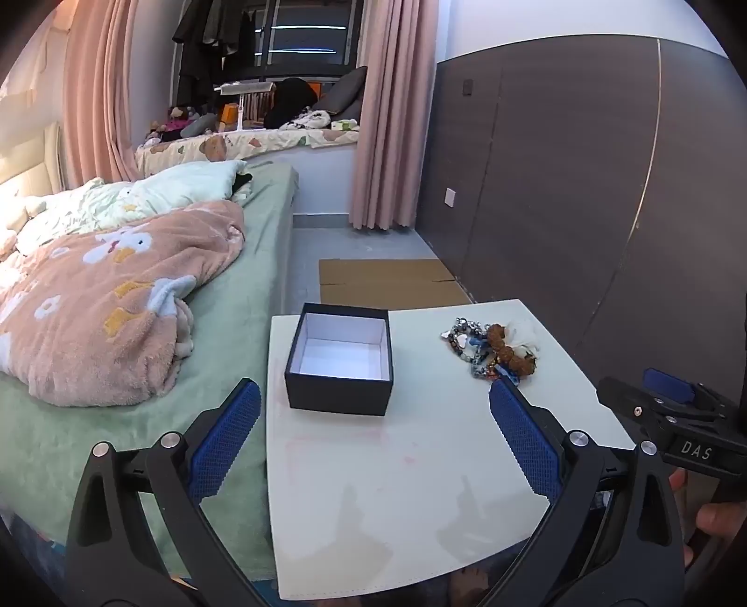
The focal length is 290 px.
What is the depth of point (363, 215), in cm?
172.9
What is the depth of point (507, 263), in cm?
103.8
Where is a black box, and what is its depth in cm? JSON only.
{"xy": [338, 370], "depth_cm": 34.2}
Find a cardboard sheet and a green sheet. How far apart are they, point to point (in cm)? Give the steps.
Cardboard sheet: pixel (369, 283), depth ≈ 136.3 cm
Green sheet: pixel (229, 334), depth ≈ 37.3 cm
Offset across the image ≈ 22.5 cm
Depth offset = 136.3 − 37.3 = 99.0 cm
Total distance = √(offset across the image² + depth offset²) = √(22.5² + 99.0²) = 101.5 cm
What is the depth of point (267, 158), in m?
1.523
